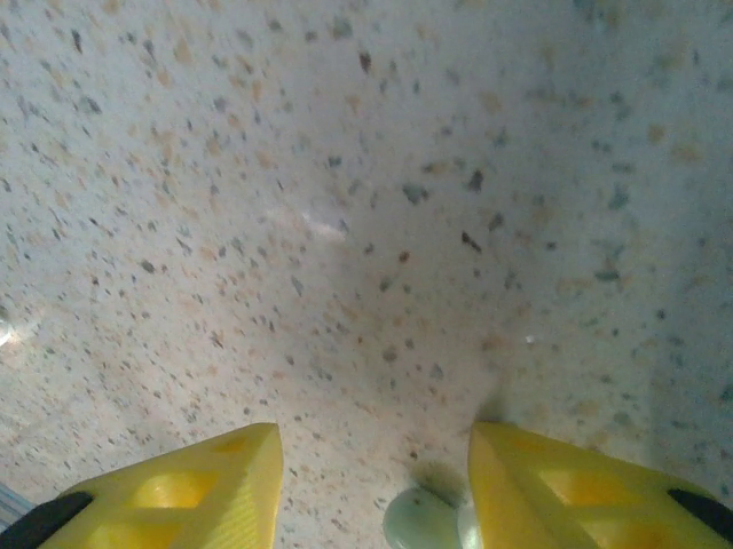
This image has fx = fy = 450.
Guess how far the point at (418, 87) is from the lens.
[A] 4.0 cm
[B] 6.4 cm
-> B
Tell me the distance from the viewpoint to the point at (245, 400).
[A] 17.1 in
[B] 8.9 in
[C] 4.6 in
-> C
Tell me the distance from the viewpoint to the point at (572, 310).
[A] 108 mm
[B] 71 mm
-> B
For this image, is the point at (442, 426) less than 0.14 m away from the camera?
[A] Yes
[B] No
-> A
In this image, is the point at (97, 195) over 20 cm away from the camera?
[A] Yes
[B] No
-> B
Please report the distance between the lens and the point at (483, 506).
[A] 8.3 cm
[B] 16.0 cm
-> A
